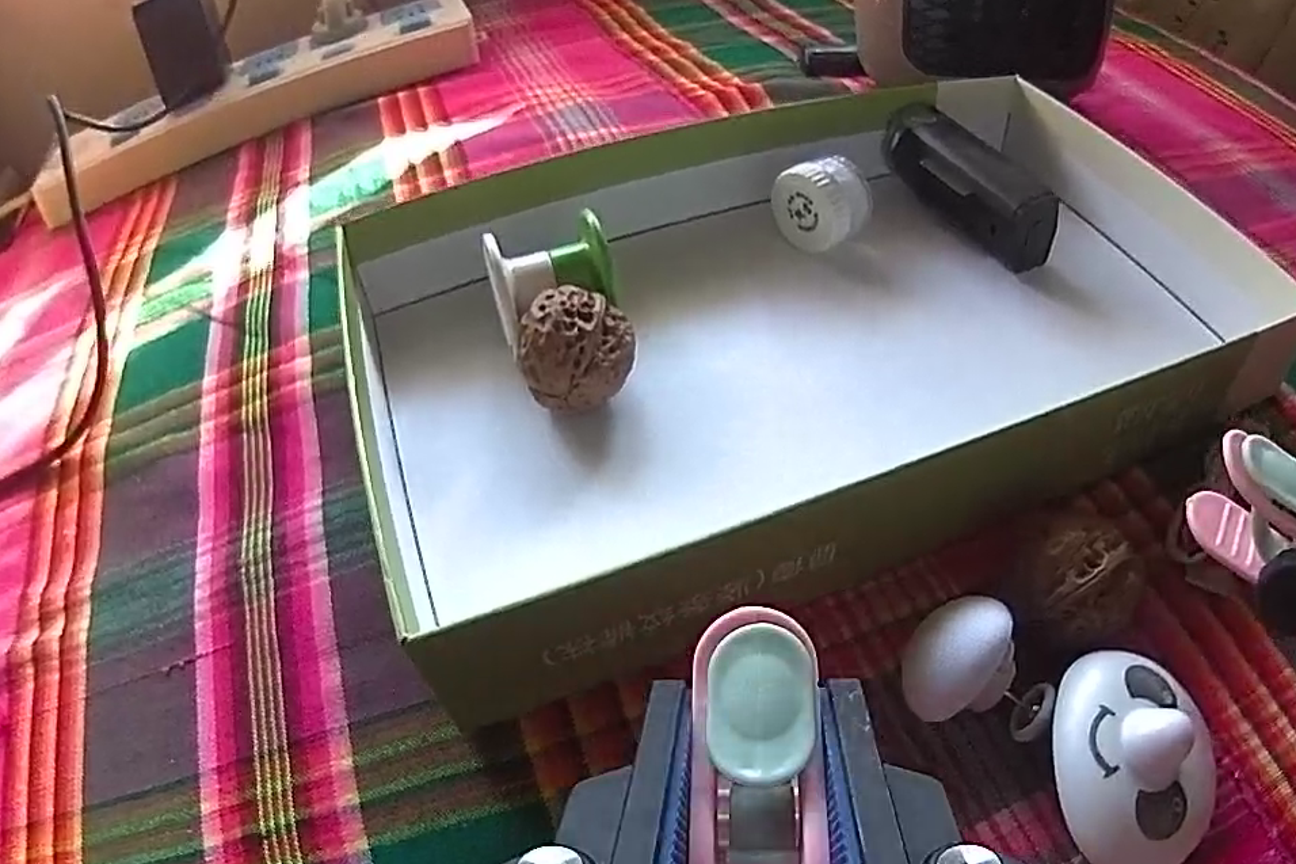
larger camera distance the walnut or the white cap:
the white cap
the green box vs the green-and-white spool closest:
the green box
more distant of the black block / the power strip:
the power strip
the white cap aperture needed:
3.0 centimeters
